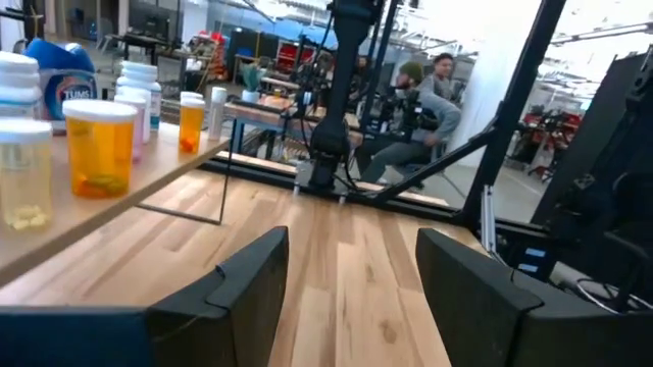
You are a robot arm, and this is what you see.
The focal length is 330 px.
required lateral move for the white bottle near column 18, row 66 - left
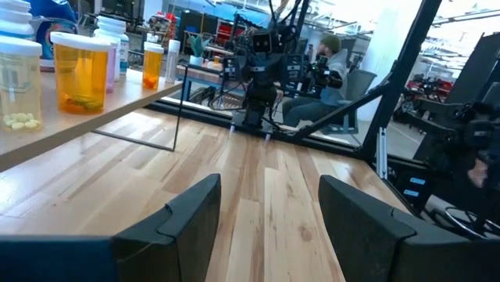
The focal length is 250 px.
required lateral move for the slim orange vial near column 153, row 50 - left
